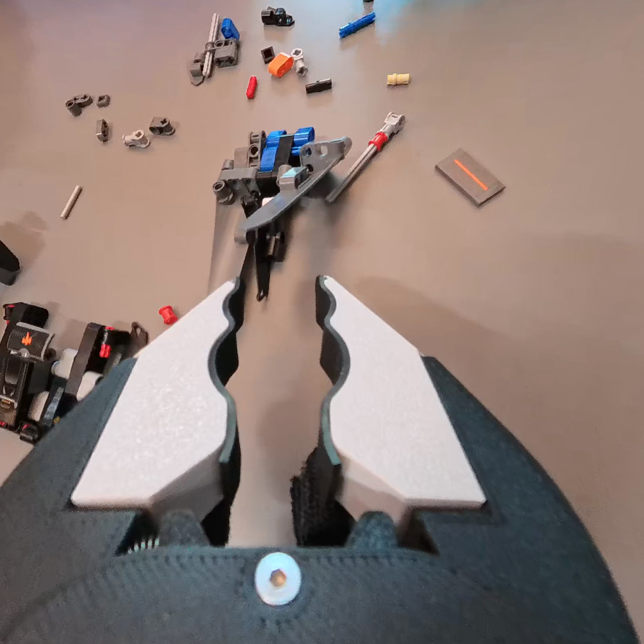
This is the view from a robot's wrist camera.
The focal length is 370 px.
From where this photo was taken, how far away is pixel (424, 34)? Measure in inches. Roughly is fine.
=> 9 inches
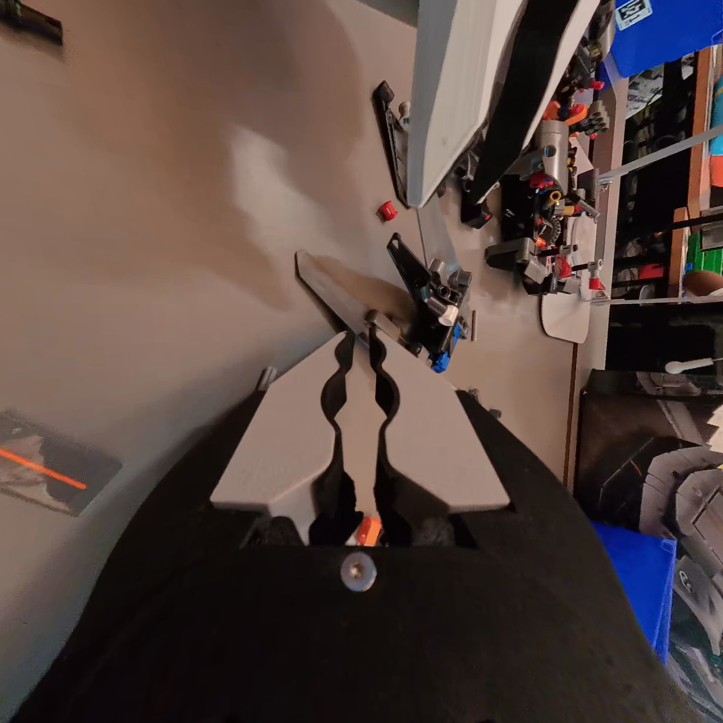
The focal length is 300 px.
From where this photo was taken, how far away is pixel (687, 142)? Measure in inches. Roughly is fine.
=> 11 inches
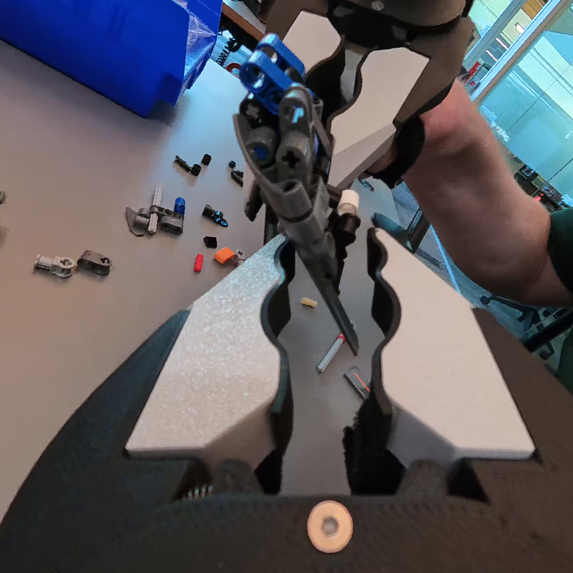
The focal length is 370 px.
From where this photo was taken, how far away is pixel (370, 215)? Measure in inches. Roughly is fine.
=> 20 inches
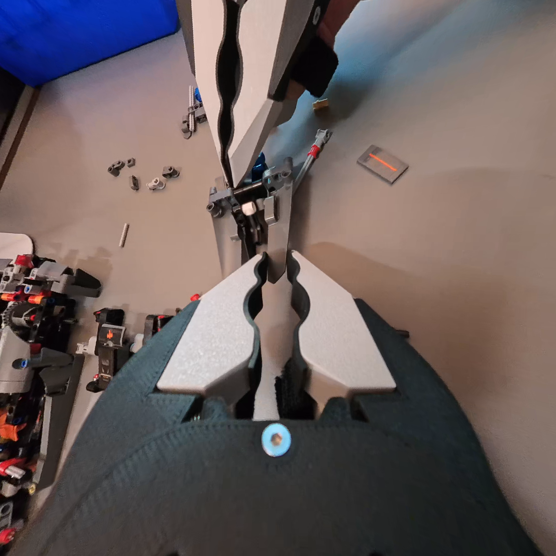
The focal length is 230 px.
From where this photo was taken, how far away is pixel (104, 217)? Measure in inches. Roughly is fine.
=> 10 inches
